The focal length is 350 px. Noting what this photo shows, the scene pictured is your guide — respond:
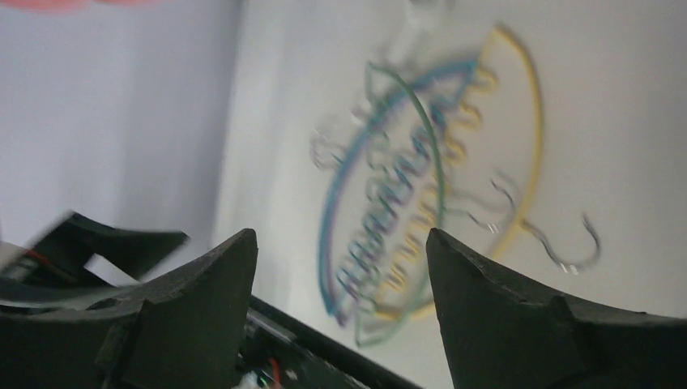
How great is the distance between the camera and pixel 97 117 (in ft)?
2.167

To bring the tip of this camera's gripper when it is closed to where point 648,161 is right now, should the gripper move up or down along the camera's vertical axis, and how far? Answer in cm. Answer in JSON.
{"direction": "up", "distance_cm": 4.8}

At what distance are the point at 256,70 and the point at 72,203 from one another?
43.8cm

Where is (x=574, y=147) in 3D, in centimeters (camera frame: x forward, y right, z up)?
(36.8, 24.2, 5.1)

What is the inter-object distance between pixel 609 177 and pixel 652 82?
0.317 ft

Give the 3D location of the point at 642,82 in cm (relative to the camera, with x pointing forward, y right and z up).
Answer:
(33.5, 28.8, 10.9)

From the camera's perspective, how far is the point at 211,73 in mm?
817

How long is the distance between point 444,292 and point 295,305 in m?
0.538

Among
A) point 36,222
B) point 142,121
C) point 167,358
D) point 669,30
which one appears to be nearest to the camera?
point 167,358

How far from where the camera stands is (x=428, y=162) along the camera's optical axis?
18.62 inches

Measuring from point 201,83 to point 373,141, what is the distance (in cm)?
49.6

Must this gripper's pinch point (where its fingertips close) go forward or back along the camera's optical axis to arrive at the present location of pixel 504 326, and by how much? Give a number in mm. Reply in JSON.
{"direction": "back", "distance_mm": 71}

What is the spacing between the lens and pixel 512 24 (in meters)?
0.413

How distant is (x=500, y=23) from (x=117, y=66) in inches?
26.78

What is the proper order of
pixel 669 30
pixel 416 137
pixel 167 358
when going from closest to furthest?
pixel 167 358 < pixel 669 30 < pixel 416 137

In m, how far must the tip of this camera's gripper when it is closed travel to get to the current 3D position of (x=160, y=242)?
0.304

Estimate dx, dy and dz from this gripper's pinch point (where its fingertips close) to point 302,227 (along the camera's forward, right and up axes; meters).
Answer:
(0.470, -0.076, -0.041)

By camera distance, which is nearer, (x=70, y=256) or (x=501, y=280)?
(x=501, y=280)

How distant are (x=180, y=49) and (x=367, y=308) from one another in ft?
2.189

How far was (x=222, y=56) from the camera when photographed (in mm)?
831

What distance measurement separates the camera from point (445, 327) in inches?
4.87

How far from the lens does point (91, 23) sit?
2.069 feet

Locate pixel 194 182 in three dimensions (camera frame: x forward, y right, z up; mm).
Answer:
(827, -362, 29)

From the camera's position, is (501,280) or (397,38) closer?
(501,280)

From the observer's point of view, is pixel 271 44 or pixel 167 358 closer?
pixel 167 358

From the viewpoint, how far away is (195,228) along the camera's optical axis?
84.9 cm

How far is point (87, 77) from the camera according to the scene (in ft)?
2.097
